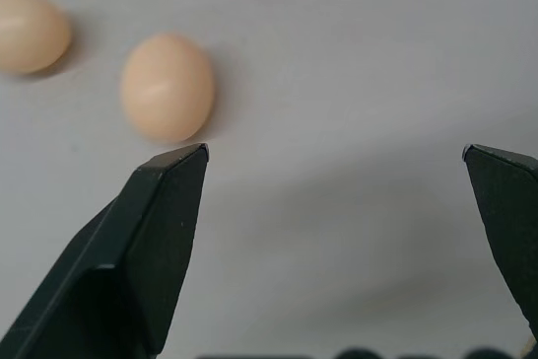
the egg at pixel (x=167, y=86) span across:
0.039 meters
